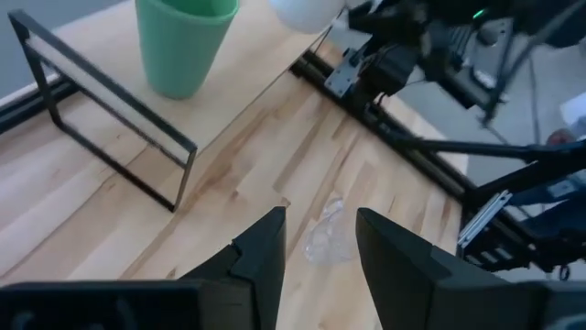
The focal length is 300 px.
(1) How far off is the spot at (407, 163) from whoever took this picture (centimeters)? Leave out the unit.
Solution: 70.2
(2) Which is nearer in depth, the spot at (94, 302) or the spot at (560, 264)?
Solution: spot at (94, 302)
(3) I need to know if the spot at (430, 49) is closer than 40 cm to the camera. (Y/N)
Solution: Y
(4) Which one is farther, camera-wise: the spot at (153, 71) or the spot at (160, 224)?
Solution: spot at (160, 224)
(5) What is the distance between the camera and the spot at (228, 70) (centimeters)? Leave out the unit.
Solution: 39.0
